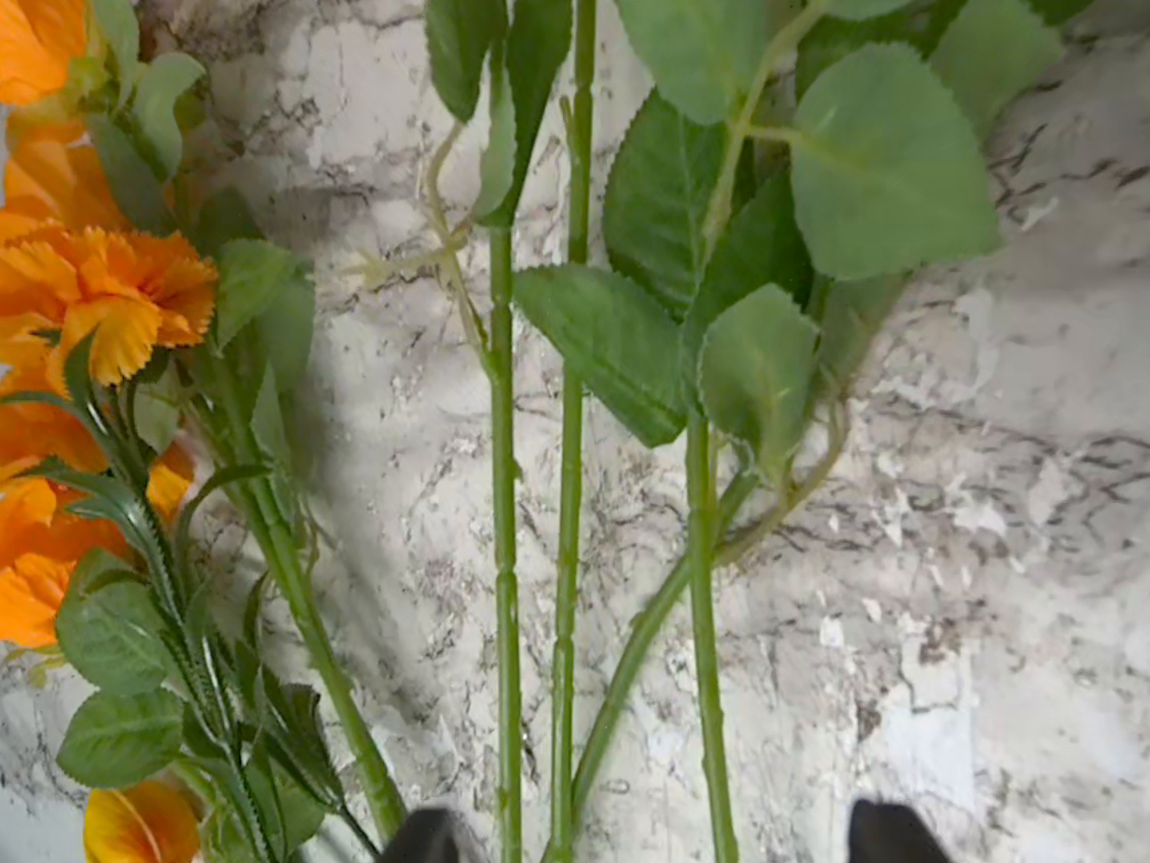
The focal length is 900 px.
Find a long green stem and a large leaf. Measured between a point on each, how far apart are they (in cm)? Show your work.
Long green stem: at (498, 238), depth: about 20.1 cm
Large leaf: at (614, 338), depth: about 18.8 cm
Gap in the image plane: about 3.4 cm
Depth gap = 20.1 - 18.8 = 1.3 cm
Distance = sqrt(gap in the image plane^2 + depth gap^2) = sqrt(3.4^2 + 1.3^2) = 3.6 cm
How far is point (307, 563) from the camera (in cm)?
28.3
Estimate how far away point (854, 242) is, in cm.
14.0
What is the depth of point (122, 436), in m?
0.263
